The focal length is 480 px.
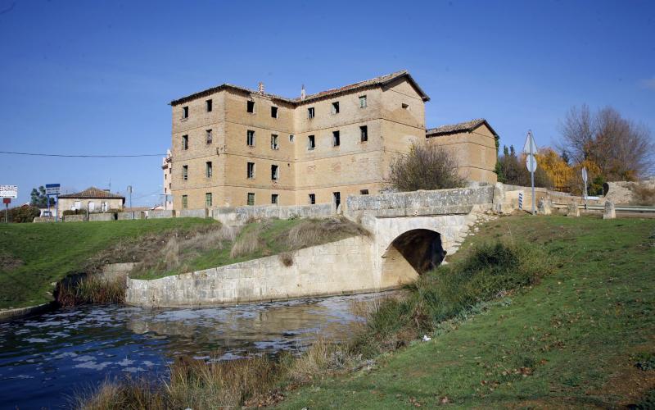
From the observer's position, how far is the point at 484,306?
42.2 feet

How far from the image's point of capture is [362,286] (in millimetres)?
31469

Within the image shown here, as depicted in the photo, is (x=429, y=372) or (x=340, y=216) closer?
(x=429, y=372)

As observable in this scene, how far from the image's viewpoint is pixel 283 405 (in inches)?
351

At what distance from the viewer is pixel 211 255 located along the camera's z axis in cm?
3062

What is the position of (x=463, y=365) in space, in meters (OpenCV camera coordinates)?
(2.52, 2.97, 8.87)

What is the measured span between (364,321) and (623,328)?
35.5 feet

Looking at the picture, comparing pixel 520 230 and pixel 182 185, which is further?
pixel 182 185

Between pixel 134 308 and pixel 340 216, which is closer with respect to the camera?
pixel 134 308

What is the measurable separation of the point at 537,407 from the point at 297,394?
4795 millimetres

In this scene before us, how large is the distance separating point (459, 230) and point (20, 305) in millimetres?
23165

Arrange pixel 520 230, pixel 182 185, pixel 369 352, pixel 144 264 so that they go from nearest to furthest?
pixel 369 352 → pixel 520 230 → pixel 144 264 → pixel 182 185

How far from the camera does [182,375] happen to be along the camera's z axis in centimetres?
1245

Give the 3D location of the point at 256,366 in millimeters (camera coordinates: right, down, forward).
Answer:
(-1916, 4374, 12914)

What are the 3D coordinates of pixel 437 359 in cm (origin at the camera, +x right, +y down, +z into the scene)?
(223, 312, 966)

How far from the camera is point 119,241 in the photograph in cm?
3441

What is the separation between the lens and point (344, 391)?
29.3 ft

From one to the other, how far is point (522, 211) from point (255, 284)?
15172mm

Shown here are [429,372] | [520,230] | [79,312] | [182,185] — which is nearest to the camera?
[429,372]

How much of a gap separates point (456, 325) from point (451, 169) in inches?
1169

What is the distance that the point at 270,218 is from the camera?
1475 inches

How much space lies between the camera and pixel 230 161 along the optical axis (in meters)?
46.2

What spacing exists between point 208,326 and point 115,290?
10.8m
